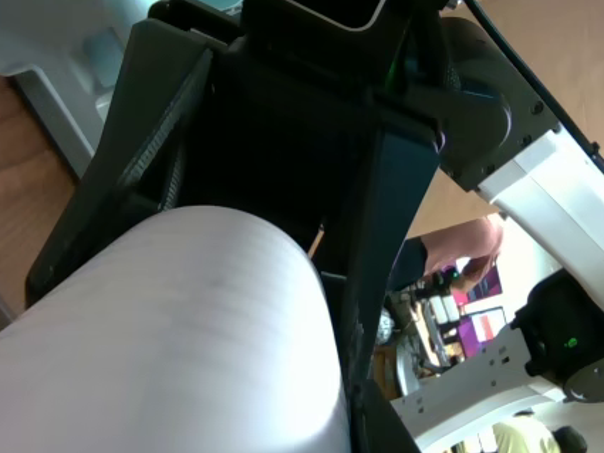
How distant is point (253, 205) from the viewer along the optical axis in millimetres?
166

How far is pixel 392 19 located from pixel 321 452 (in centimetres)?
11.2

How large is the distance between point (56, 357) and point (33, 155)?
34.9 cm

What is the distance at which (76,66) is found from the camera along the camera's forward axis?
33.9 cm

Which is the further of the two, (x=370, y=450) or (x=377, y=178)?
(x=377, y=178)

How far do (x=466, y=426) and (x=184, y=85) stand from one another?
397 mm

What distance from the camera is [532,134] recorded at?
0.755 feet

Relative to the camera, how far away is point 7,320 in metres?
0.300

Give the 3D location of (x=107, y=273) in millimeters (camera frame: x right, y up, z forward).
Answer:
(-34, -8, 84)

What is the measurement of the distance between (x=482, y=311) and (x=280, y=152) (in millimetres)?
3124

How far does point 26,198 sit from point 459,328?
3010 millimetres

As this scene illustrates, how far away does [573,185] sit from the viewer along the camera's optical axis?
24.9 centimetres

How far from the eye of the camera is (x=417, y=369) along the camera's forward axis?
8.956 feet

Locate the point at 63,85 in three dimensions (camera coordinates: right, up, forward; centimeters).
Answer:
(-16.9, 10.0, 34.5)

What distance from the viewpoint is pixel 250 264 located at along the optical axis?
0.296ft

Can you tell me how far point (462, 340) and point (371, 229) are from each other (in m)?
3.173

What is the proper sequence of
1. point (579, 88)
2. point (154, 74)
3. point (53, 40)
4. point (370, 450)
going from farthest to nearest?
point (579, 88), point (53, 40), point (154, 74), point (370, 450)

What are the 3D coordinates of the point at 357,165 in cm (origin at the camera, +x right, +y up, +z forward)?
(1.8, 2.0, 14.8)

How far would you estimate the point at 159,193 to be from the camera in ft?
0.434

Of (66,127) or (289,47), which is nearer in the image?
(289,47)

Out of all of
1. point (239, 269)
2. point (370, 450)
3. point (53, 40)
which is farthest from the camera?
point (53, 40)

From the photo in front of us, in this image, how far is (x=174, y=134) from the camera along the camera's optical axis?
131 millimetres

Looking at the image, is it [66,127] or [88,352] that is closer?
[88,352]
